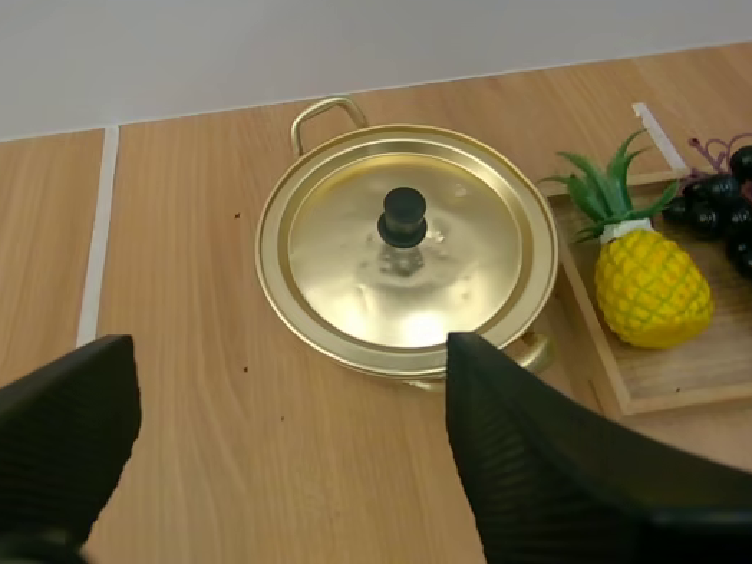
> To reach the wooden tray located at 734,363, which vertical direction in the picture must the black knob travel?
down
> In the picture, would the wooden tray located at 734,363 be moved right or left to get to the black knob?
left
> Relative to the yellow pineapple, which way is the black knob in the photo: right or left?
left
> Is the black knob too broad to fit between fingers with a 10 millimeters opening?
yep
